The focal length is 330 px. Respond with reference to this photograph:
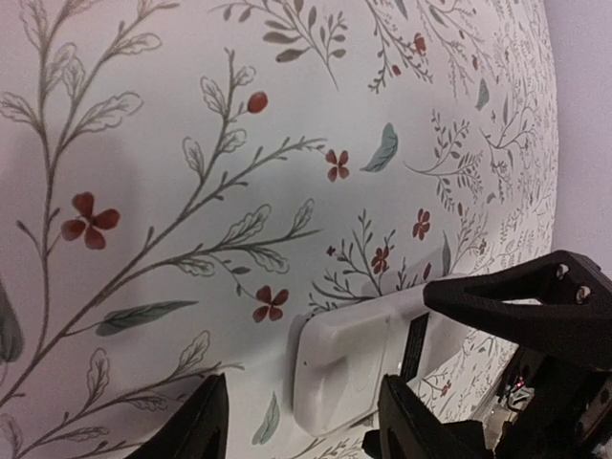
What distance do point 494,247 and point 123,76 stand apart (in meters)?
0.284

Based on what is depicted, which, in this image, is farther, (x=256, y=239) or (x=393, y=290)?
(x=393, y=290)

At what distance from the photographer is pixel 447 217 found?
17.7 centimetres

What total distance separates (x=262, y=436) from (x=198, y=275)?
0.252ft

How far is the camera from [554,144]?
435 mm

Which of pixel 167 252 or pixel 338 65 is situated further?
pixel 338 65

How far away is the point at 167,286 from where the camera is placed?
83 millimetres

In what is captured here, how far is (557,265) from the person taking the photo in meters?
0.116

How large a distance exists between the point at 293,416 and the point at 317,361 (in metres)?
0.040

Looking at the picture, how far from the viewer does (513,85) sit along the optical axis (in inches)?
9.80

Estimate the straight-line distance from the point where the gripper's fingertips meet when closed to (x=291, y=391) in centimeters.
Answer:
3.0

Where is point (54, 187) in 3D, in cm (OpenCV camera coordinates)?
(-5.8, -0.9, 6.1)

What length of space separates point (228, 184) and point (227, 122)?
0.69 inches

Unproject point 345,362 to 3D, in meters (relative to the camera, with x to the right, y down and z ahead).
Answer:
(0.015, 0.049, 0.109)

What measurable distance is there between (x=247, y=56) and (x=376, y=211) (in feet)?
0.263

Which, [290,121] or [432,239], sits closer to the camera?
[290,121]

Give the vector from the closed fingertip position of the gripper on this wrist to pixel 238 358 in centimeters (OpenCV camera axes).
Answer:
(-2.2, -0.8, 0.9)

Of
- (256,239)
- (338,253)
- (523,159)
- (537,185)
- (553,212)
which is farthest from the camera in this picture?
(553,212)

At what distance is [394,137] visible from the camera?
13.6 centimetres

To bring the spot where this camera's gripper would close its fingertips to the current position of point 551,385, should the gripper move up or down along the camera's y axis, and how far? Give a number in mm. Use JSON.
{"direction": "down", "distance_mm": 27}

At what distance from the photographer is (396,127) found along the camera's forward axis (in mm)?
136

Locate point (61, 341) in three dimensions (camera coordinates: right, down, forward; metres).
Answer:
(-0.063, 0.031, 0.065)

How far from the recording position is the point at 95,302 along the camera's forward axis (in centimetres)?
7.1

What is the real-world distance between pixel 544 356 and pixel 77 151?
7.79 inches

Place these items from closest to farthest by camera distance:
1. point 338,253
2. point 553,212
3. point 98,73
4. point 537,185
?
point 98,73
point 338,253
point 537,185
point 553,212

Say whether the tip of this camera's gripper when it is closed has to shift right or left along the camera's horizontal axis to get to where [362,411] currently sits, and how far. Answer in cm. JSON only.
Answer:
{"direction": "right", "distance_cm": 2.5}

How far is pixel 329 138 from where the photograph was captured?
4.42 inches
